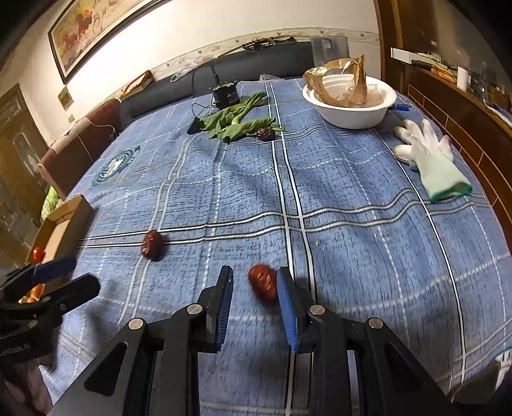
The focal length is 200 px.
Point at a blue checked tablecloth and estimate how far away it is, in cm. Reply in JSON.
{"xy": [352, 192], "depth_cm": 17.2}
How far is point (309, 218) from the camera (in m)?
0.167
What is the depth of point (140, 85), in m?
1.096
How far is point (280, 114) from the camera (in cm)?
31.9
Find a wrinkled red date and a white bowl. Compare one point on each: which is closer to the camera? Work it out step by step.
Wrinkled red date: at (263, 283), depth ~ 12.8 cm
White bowl: at (352, 110), depth ~ 19.4 cm
Depths: 12.8 < 19.4
Closer to the camera: wrinkled red date
